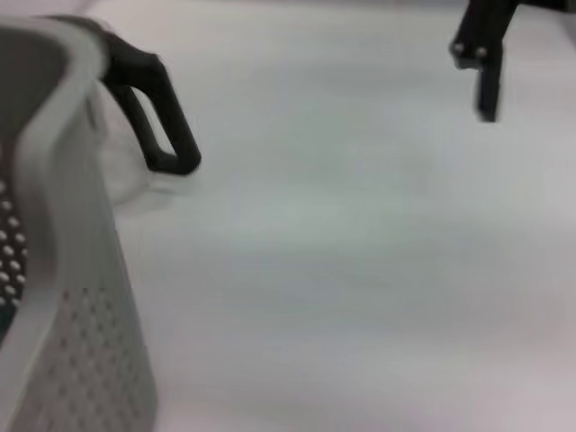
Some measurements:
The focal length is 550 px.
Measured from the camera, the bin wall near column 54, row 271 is 14.8 centimetres away.
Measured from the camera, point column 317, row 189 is 42.2 centimetres away.
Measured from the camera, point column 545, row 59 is 57.6 centimetres away.
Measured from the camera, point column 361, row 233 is 38.6 centimetres away.
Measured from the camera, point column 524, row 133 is 47.5 centimetres away.
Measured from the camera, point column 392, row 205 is 40.7 centimetres away.
